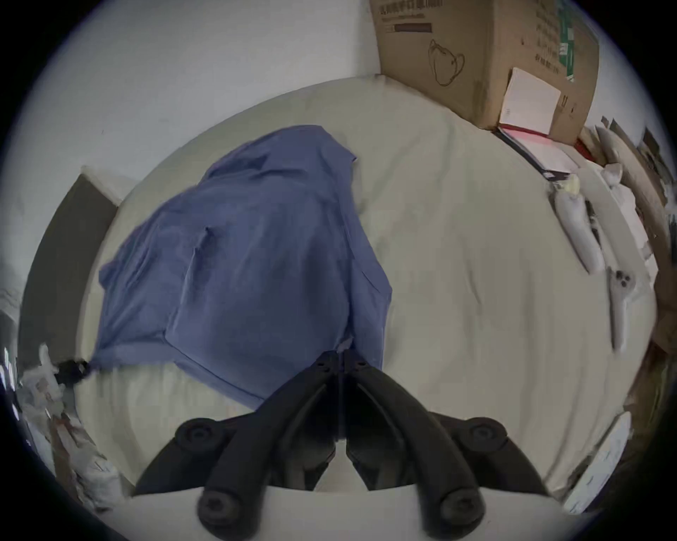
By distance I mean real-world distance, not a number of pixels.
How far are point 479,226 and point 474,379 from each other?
0.152 meters

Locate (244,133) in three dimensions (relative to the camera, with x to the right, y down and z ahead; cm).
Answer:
(-24.4, -35.8, 40.3)

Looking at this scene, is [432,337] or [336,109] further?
[336,109]

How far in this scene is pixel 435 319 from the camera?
14.8 centimetres

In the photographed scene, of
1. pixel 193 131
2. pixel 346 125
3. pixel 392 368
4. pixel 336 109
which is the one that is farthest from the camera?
pixel 193 131

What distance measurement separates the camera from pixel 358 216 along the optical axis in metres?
0.204

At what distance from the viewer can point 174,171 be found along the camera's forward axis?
0.438 metres

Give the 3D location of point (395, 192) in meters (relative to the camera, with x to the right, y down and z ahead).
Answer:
(0.065, -0.090, 0.212)

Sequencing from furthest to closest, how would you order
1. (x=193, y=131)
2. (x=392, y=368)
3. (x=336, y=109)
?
1. (x=193, y=131)
2. (x=336, y=109)
3. (x=392, y=368)

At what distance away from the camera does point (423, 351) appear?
0.140m

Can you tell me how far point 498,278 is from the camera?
0.495ft

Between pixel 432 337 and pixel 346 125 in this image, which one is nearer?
pixel 432 337

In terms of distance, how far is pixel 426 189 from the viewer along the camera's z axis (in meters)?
0.207

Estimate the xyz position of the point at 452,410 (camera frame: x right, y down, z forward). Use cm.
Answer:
(8.9, 10.9, 11.4)

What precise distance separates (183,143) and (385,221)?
3.318ft

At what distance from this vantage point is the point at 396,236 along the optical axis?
7.35 inches

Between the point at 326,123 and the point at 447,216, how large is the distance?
0.303 meters

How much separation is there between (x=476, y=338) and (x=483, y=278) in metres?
0.057

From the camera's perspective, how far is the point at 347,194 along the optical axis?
0.709 feet

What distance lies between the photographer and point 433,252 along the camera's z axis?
0.174 m

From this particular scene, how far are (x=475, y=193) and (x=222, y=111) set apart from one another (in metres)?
0.935

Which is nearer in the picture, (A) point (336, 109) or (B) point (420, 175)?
(B) point (420, 175)
